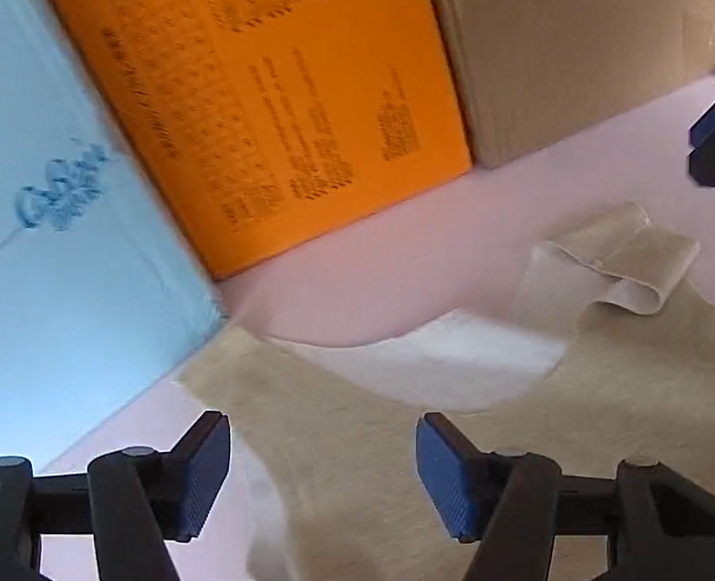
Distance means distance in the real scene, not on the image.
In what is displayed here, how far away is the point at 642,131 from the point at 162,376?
13.63 inches

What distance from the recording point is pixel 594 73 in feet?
1.251

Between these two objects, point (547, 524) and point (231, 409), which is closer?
point (547, 524)

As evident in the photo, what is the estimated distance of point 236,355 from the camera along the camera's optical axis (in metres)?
0.328

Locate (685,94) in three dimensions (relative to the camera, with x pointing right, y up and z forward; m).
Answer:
(0.245, 0.143, 0.377)

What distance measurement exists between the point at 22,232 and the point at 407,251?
8.29 inches

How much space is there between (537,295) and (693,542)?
237 millimetres

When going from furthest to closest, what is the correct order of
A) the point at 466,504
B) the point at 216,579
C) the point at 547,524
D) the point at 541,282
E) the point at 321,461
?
1. the point at 541,282
2. the point at 321,461
3. the point at 216,579
4. the point at 466,504
5. the point at 547,524

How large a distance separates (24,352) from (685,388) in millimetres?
321

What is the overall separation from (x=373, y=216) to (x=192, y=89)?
14.1 centimetres

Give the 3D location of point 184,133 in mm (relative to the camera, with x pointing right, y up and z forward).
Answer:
(-97, 89, 320)

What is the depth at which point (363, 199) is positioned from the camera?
38.5 cm

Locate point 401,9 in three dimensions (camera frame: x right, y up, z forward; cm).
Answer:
(2.7, 16.3, 32.0)

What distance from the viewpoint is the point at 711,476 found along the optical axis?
20.0cm

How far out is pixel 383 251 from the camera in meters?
0.353

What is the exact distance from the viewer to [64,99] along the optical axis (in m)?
0.235

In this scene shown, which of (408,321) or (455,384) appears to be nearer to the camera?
(455,384)

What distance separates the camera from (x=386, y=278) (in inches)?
13.22

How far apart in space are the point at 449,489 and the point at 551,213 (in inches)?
9.87

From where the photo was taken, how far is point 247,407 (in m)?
0.301

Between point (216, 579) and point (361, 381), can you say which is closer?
point (216, 579)

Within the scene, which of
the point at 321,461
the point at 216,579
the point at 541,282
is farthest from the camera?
the point at 541,282

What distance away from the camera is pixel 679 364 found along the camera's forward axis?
242 millimetres
